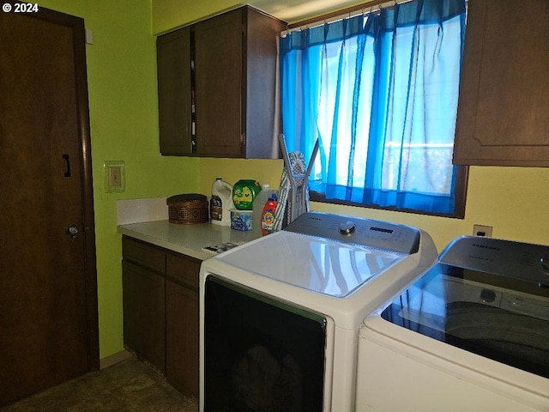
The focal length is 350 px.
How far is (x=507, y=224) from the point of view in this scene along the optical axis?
1.40 metres

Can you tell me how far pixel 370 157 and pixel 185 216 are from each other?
126cm

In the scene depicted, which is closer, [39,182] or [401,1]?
[401,1]

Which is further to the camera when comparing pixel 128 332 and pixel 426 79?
pixel 128 332

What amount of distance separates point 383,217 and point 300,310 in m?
0.91

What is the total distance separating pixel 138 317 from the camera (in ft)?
7.12

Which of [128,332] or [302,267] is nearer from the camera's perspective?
[302,267]

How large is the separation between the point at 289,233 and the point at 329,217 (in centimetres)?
19

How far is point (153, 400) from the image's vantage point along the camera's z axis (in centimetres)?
198

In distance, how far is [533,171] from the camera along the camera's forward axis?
133cm

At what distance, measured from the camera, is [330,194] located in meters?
1.86

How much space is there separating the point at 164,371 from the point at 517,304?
5.90 feet

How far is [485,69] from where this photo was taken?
1.09 metres

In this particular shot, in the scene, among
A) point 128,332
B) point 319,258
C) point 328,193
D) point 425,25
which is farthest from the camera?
point 128,332

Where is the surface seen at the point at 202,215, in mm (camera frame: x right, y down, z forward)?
(-491, 61, 2373)

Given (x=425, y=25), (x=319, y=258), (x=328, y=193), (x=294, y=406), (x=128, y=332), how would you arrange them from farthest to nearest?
(x=128, y=332) > (x=328, y=193) > (x=425, y=25) > (x=319, y=258) > (x=294, y=406)

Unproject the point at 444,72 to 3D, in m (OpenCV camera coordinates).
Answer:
(0.71, -0.56, 1.46)

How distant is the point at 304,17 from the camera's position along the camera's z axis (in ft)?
6.44

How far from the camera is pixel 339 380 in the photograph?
91 centimetres

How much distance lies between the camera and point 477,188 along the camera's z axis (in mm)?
1463

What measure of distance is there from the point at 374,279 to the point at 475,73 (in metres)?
0.72

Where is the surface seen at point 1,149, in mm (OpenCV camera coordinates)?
(-1362, -280, 1745)

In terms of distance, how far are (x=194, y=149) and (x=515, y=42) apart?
169 centimetres
